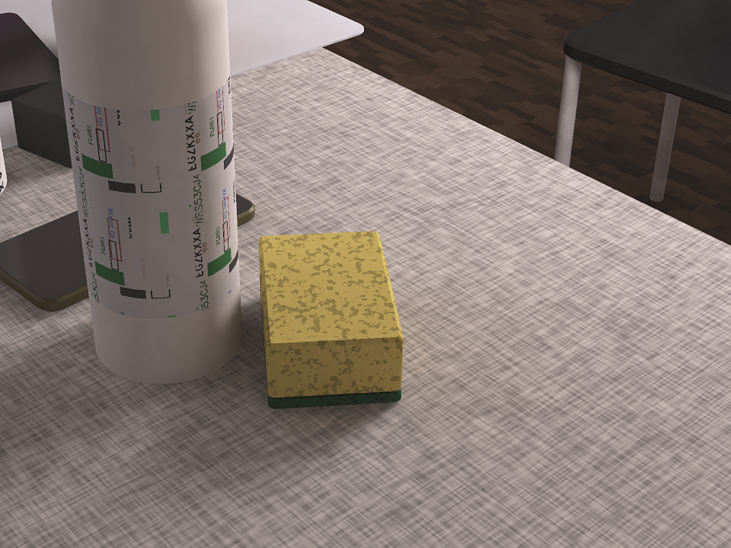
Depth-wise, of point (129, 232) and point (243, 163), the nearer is point (129, 232).
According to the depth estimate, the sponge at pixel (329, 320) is 59.4 centimetres from the camera.
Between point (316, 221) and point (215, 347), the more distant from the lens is point (316, 221).
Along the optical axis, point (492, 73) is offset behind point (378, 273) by 241.4 centimetres.
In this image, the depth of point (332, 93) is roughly 89.7 centimetres.
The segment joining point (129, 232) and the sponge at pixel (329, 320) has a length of 10.4 centimetres.
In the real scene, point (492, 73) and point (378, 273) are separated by 248.3 centimetres, point to point.
